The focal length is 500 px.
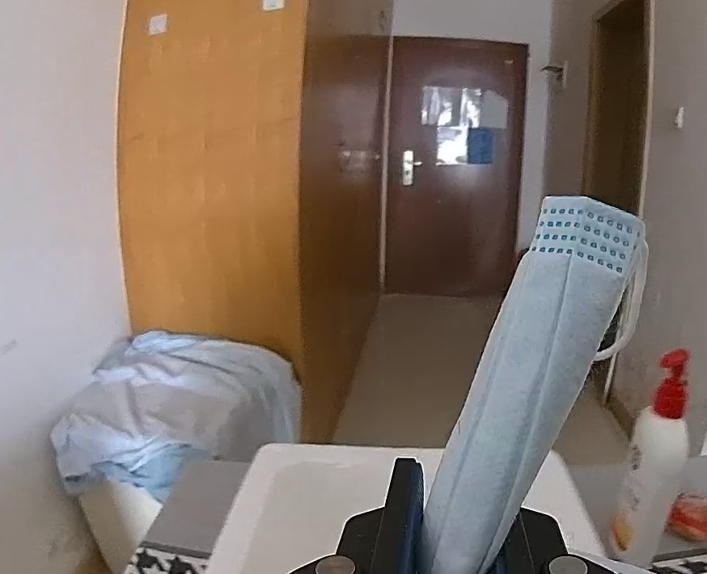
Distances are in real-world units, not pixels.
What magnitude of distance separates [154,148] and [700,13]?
1838 mm

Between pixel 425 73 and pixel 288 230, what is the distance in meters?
2.706

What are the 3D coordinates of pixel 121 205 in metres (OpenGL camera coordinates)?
(-0.723, 0.261, -1.413)

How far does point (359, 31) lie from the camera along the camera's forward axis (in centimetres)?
207.7

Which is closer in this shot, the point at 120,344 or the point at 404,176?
the point at 120,344

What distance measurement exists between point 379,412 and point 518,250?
2.174 meters

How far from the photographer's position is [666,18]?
149.0cm

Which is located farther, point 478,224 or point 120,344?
point 478,224

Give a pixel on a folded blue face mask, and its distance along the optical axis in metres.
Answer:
(527, 420), 0.078 metres

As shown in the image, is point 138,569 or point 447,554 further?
point 138,569

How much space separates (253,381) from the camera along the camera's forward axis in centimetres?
127.8

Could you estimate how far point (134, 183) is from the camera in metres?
1.391

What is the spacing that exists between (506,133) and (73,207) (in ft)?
10.404

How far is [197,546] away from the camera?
1.329 feet

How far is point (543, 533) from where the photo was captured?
7.8 cm

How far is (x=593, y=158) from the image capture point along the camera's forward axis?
246.0 centimetres

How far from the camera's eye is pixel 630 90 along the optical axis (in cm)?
225.4

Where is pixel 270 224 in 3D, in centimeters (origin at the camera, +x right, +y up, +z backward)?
(-23.3, 17.5, -136.8)
